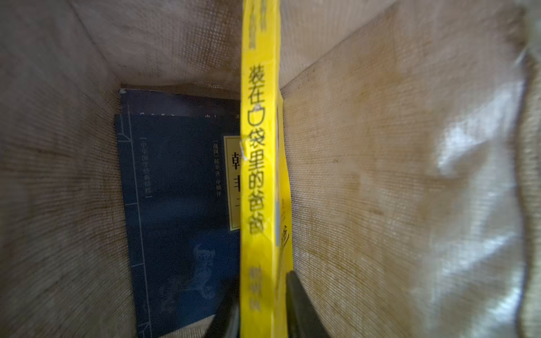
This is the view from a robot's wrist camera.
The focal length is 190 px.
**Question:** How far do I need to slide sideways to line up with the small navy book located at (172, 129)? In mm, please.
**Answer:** Left by 82 millimetres.

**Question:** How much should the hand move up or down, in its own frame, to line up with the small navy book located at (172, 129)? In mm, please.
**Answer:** Up by 45 millimetres.

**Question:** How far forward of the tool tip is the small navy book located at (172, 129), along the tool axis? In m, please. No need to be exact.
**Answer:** ~0.10 metres.

